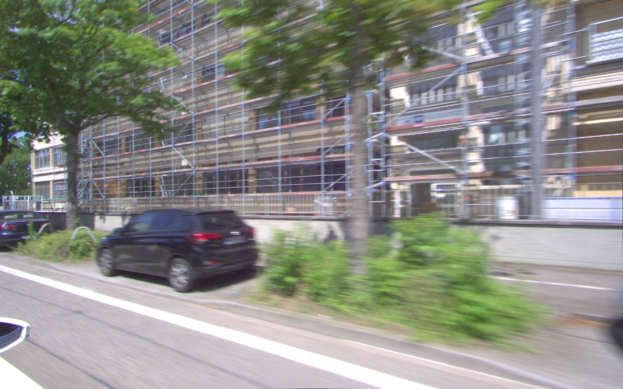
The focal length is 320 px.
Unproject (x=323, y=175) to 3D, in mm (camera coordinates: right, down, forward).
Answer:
(658, -1352, 18151)

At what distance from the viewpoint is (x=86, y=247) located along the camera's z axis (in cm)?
905

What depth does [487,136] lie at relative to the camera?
12.7m

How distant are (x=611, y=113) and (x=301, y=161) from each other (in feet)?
45.3

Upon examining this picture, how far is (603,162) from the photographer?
1080 centimetres

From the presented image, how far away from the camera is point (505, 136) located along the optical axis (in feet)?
39.9

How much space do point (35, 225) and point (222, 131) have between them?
15.0m

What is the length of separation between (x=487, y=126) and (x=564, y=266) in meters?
7.39

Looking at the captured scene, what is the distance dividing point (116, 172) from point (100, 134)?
5158 millimetres

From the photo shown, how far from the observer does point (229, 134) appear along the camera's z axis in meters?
24.3

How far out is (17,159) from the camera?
63042mm

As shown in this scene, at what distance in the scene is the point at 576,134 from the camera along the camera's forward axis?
36.7ft

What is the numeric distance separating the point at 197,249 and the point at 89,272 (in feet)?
12.7

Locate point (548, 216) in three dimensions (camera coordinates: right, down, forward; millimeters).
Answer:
(6073, 396, 8167)

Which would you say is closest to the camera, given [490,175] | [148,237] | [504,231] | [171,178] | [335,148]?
[148,237]

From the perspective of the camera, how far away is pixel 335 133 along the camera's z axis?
19.6 meters

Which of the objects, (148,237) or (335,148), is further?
(335,148)

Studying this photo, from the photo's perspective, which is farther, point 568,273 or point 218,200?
point 218,200

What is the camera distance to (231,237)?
6118 mm

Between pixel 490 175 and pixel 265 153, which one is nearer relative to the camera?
pixel 490 175

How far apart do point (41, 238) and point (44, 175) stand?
43481mm

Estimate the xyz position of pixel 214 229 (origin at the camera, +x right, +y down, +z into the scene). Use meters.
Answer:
(-1.81, 0.53, 5.94)

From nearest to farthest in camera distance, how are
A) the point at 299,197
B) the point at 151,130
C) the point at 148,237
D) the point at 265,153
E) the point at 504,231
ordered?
the point at 148,237
the point at 504,231
the point at 151,130
the point at 299,197
the point at 265,153
